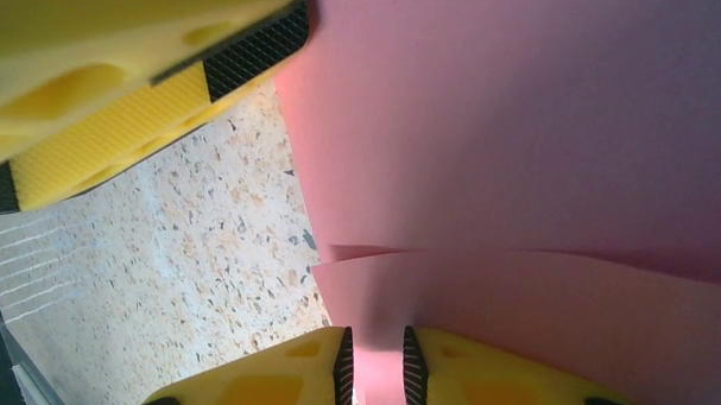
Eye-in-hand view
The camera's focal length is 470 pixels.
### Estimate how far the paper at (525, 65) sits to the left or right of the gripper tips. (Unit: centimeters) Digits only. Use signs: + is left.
-2.0

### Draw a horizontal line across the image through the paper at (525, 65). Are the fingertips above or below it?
below

